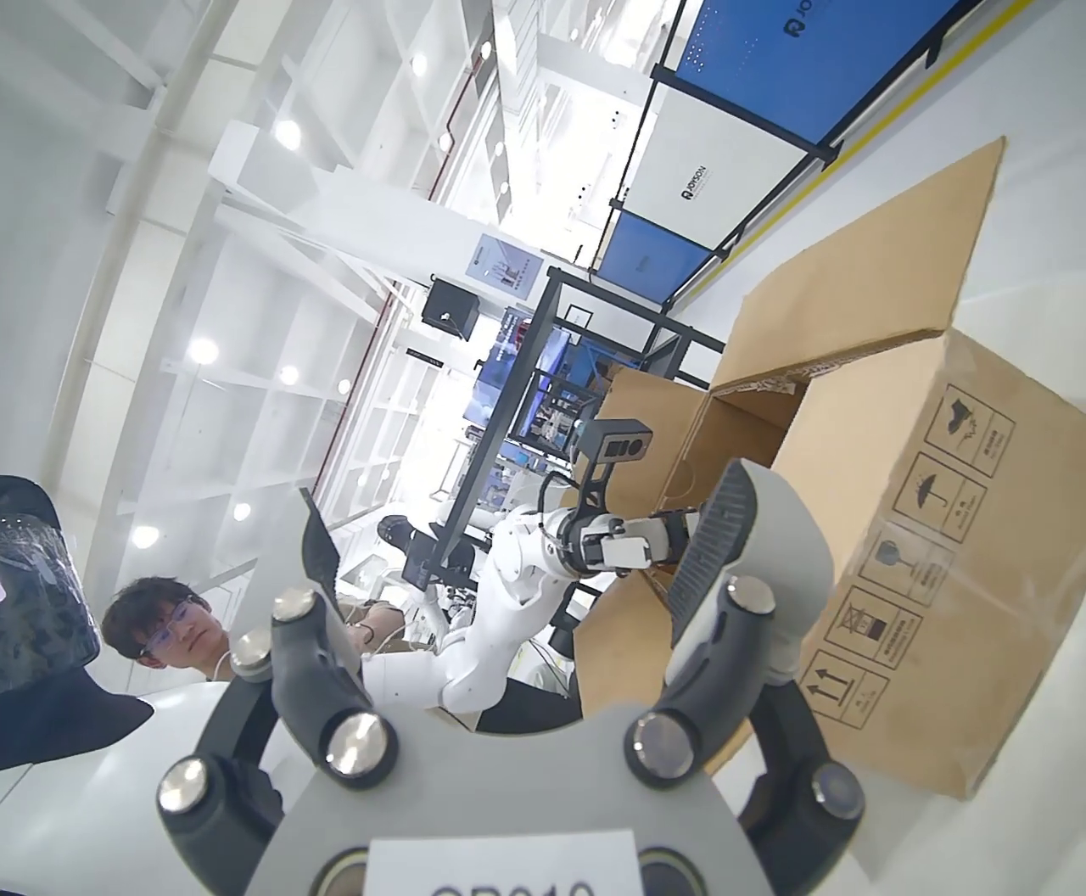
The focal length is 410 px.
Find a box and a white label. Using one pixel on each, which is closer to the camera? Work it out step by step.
Box: at (937, 467), depth ≈ 19.6 cm
White label: at (597, 863), depth ≈ 4.8 cm
Compare the depths: 4.8 < 19.6
Closer to the camera: white label
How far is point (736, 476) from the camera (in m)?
0.09
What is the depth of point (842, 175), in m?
2.10
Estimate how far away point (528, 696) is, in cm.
128.9
